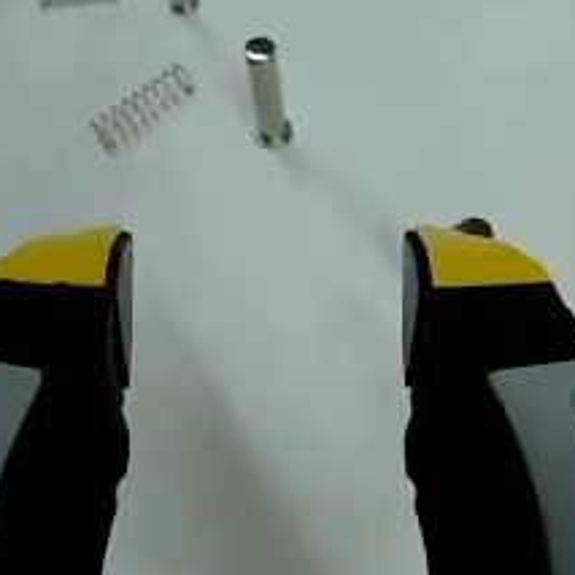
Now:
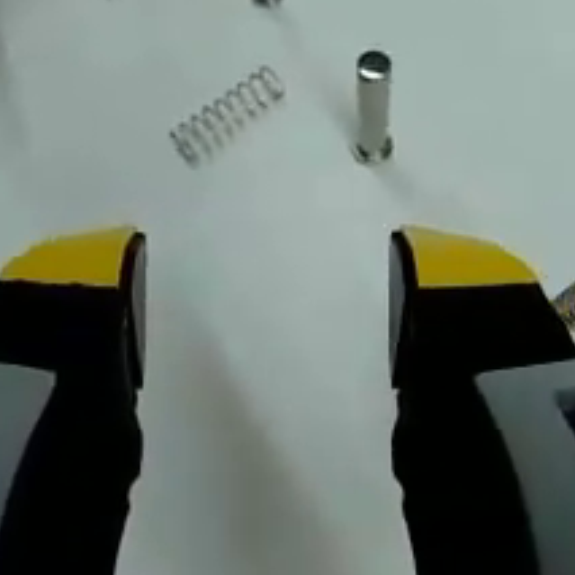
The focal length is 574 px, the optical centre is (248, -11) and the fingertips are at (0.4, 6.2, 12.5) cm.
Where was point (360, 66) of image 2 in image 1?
[247, 50]
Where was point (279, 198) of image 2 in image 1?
[190, 179]
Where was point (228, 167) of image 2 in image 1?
[145, 154]
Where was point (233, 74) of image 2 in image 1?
[149, 71]
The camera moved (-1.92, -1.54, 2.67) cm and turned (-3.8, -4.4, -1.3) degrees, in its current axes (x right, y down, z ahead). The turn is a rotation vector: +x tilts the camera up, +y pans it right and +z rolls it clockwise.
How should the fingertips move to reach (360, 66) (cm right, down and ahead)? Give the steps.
Match in image 1: (247, 50)
Lens distortion: small
Corrected for the turn = (247, 50) rotated by (3.8, 4.4, 1.3) degrees = (290, 12)
Disparity in x = 290 − 360 = -70 px
Pixels from centre = 290 − 248 = 42 px
Depth = (focal length × move right − pixels from centre × move ahead) / disparity = (574 × (-1.92) − 42 × 2.67) / (-70) = (-1102.08 − 112.14) / (-70) = -1214.22 / (-70) = 17.3 cm
Right of the camera = (x − centre x) × depth / focal length = (360 − 248) × 17.3 / 574 = 3.4 cm
Down from the camera = (y − centre y) × depth / focal length = (66 − (-11)) × 17.3 / 574 = 2.3 cm
Offset = (right, down, depth) − fingertips = (3.4, 2.3, 17.3) − (0.4, 6.2, 12.5) = (3.0, -3.9, 4.8) cm
Between the fingers? no
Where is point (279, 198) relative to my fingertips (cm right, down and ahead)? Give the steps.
Match in image 1: (190, 179)
Lens distortion: small
Corrected for the turn = (190, 179) rotated by (3.8, 4.4, 1.3) degrees = (231, 136)
Disparity in y = 136 − 198 = -62 px
Pixels from centre = 136 − (-11) = 147 px
Depth = (focal length × move down − pixels from centre × move ahead) / disparity = (574 × (-1.54) − 147 × 2.67) / (-62) = (-883.96 − 392.49) / (-62) = -1276.45 / (-62) = 20.6 cm
Right of the camera ≈ 1.2 cm
Down from the camera ≈ 7.9 cm
Offset = (right, down, depth) − fingertips = (1.2, 7.9, 20.6) − (0.4, 6.2, 12.5) = (0.8, 1.7, 8.1) cm
Between the fingers? no
